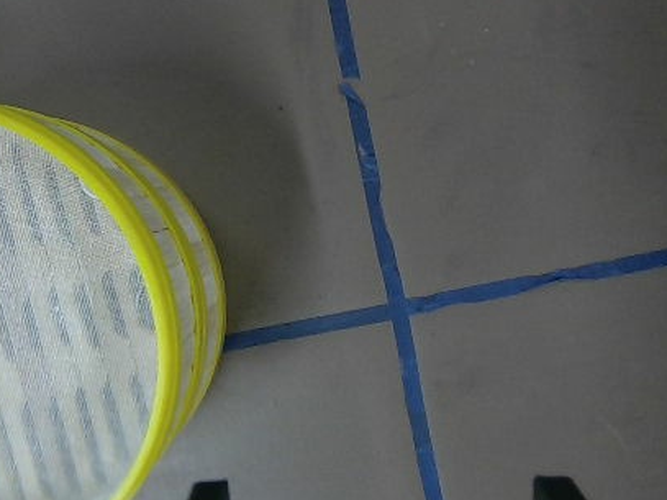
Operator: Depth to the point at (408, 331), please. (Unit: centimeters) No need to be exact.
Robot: The scene depth at the point at (408, 331) is 44 cm.
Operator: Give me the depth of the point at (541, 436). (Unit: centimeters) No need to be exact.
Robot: The camera sees the point at (541, 436) at a depth of 44 cm.
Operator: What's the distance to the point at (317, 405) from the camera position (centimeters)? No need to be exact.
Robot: Along the camera's viewing axis, the point at (317, 405) is 44 cm out.
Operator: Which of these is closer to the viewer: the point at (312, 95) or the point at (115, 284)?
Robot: Between the point at (312, 95) and the point at (115, 284), the one closer to the camera is the point at (115, 284).
